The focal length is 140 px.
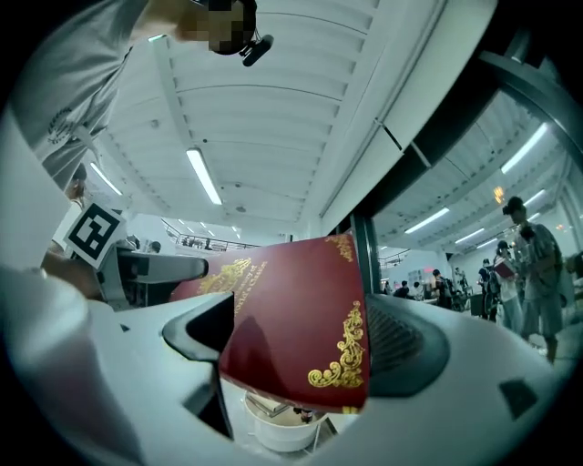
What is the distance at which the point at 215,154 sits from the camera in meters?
1.646

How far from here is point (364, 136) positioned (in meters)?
1.078

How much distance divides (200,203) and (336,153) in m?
3.097

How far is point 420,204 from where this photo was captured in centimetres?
225.3

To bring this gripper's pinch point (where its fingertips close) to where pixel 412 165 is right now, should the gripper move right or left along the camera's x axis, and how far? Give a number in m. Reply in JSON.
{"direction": "right", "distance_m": 0.995}

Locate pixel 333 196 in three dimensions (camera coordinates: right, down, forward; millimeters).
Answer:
(537, -494, 1915)

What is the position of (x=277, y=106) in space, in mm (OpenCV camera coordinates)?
(-200, -1275, 1126)

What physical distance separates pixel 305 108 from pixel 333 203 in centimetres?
125.0

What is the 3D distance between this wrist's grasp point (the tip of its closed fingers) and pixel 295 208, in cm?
282.2

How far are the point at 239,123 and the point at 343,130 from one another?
45.77 inches

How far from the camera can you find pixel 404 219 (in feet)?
9.338

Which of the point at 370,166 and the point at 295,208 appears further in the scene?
the point at 295,208

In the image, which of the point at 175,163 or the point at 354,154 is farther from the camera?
the point at 175,163

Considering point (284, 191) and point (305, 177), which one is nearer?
point (305, 177)

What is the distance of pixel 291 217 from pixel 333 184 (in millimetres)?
1657

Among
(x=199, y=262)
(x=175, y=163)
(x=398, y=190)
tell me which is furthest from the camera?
(x=175, y=163)

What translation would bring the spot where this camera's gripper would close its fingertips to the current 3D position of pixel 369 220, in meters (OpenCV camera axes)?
(0.811, -0.158, 1.308)

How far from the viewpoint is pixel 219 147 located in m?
1.558

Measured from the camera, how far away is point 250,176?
6.763 ft

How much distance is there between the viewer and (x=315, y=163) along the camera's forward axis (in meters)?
1.803

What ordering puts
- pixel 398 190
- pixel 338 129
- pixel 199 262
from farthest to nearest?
1. pixel 338 129
2. pixel 398 190
3. pixel 199 262

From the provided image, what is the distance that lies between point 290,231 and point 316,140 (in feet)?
7.454

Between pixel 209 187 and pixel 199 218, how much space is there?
6.122ft

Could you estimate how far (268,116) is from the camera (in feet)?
3.994

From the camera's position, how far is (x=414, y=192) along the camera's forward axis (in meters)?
1.997

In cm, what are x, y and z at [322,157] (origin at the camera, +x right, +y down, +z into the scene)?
(33.4, -95.9, 167.7)
